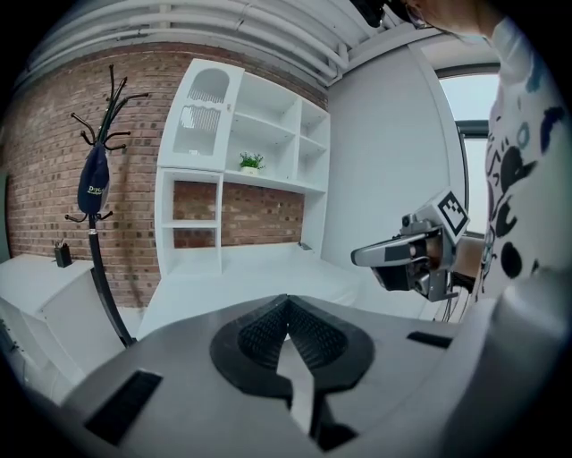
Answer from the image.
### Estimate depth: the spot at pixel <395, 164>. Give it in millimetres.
It's roughly 750 mm from the lens.

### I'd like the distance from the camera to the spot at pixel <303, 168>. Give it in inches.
42.5 in or so.

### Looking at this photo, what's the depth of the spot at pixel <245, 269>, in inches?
28.5 in from the camera.

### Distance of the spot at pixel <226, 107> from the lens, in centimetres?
Estimated at 49.8 cm.

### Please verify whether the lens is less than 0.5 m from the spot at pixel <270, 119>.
no

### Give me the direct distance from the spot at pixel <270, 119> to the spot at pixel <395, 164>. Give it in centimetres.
98.3 cm or so.

